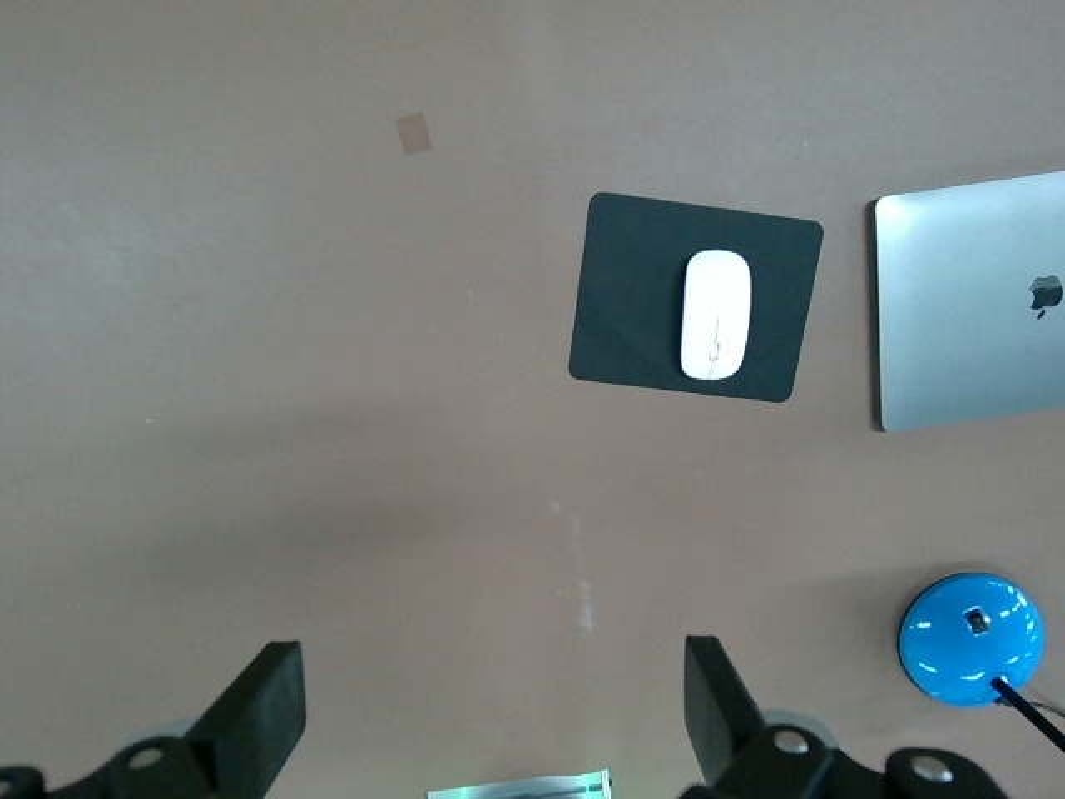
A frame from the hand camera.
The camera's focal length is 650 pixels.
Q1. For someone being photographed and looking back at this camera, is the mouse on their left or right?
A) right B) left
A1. B)

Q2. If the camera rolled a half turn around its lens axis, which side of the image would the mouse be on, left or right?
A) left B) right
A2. A)

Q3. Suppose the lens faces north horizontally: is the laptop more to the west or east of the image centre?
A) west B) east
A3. B)

